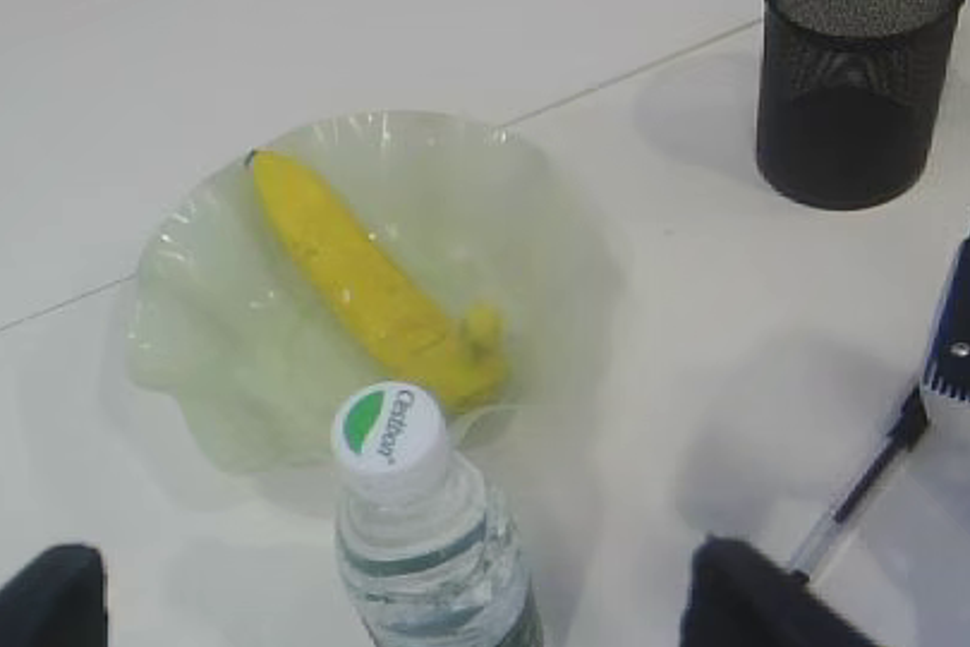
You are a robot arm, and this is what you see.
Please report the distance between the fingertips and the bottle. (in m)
0.23

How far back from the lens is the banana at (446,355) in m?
0.49

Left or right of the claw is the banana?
right

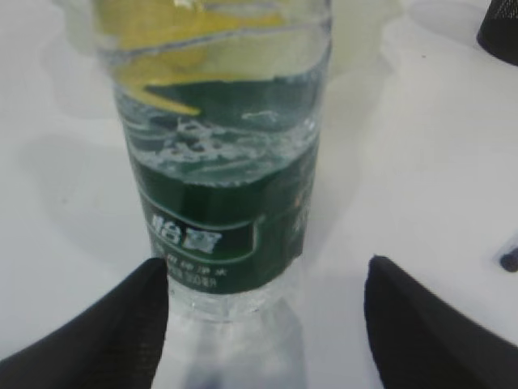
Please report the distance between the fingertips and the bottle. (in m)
0.02

